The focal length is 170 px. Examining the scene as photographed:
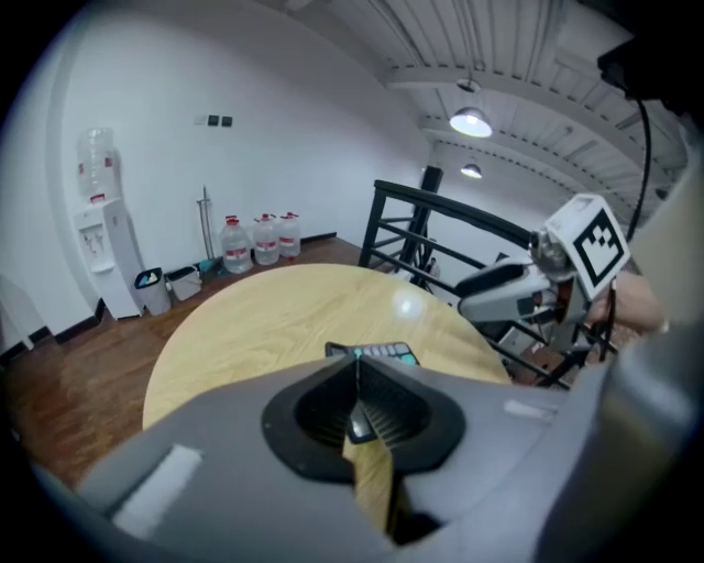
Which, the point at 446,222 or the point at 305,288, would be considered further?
the point at 446,222

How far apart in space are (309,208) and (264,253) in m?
0.859

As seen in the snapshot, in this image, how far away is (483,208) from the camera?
161.02 inches

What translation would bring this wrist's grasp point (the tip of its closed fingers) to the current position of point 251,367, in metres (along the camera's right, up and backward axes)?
(-0.133, -0.061, -0.063)

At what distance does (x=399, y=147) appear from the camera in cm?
287.3

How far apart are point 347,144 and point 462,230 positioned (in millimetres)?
4387

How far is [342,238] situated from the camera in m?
2.863

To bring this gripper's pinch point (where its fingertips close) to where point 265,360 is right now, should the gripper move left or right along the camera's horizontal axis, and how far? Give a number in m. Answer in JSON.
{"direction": "left", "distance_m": 0.119}

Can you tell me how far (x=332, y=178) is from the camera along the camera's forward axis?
6.831 ft

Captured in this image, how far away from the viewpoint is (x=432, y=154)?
429.1 cm

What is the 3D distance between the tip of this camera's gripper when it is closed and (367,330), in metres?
0.163

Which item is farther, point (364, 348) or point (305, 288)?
point (305, 288)

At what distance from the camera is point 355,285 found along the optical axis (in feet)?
1.227

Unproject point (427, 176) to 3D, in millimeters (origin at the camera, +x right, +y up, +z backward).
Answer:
(764, 1012, -1457)

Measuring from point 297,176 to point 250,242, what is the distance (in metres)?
0.908

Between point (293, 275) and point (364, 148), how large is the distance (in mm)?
2723

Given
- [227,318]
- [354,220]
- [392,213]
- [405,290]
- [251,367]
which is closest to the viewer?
[251,367]

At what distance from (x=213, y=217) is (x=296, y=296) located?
5.050 feet

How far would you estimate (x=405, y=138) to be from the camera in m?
2.846

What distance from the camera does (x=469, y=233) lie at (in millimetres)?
4438

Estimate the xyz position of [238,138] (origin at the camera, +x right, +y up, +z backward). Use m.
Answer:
(-0.975, 1.184, -1.004)

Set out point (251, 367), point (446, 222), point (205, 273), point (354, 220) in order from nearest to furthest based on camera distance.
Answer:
point (251, 367) → point (205, 273) → point (354, 220) → point (446, 222)

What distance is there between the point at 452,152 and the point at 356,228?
4336 mm

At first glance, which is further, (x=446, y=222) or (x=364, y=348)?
(x=446, y=222)

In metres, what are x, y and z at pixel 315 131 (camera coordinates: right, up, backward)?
(-0.418, 1.639, -1.505)

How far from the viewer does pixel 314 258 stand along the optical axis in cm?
199.5

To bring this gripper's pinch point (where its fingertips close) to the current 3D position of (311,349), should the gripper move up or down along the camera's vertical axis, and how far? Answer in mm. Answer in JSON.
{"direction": "down", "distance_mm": 49}
